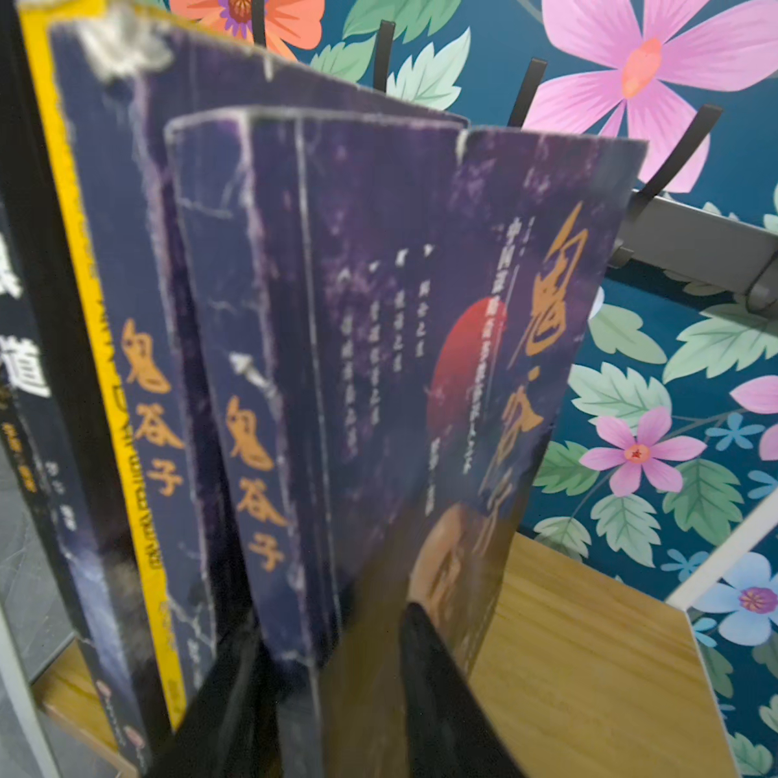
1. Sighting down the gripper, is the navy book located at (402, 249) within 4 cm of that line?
no
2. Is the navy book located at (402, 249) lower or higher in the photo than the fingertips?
higher
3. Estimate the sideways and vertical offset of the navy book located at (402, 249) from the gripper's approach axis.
right by 1.3 cm and up by 7.3 cm
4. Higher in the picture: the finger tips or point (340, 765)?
the finger tips
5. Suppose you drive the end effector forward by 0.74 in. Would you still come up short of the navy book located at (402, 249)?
no
